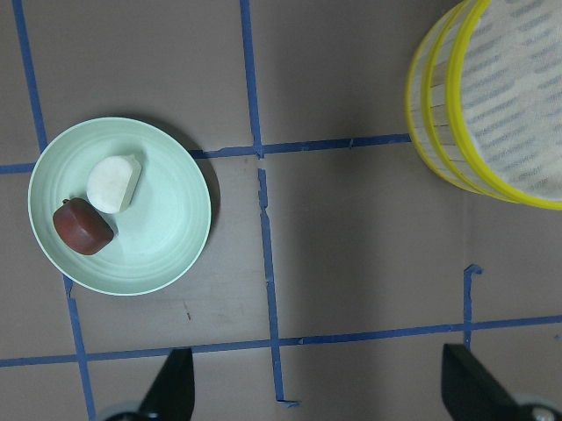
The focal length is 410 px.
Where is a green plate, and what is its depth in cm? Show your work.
Location: (162, 230)
Opposite edges: (28, 206), (210, 206)
Size in pixels = 210 - 28 = 182 px
Physical size ≈ 19.7 cm
Distance = focal length * physical size / size in pixels = 410 * 19.7 / 182 = 44.4 cm
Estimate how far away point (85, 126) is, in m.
0.43
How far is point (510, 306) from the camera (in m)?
0.51
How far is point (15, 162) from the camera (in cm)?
46.6
